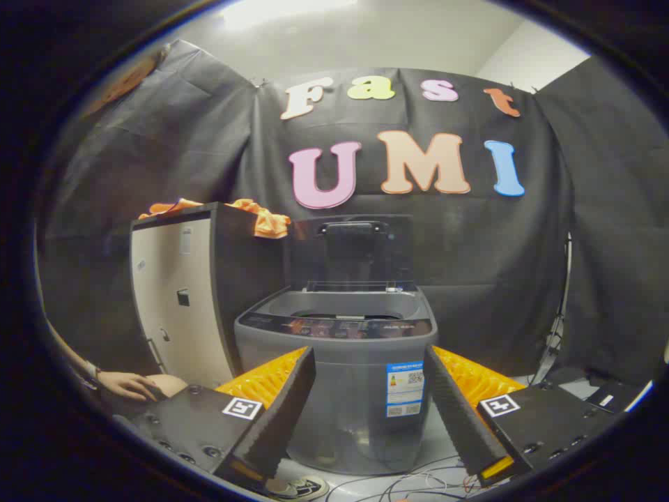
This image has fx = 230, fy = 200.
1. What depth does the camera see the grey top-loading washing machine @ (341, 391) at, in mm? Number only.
324
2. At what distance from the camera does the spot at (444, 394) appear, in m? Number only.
0.083
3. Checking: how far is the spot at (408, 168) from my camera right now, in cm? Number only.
74.4
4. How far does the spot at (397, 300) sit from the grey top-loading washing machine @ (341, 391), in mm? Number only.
264
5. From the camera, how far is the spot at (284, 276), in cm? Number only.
68.2
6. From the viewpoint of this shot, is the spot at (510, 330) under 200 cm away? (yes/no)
Yes.
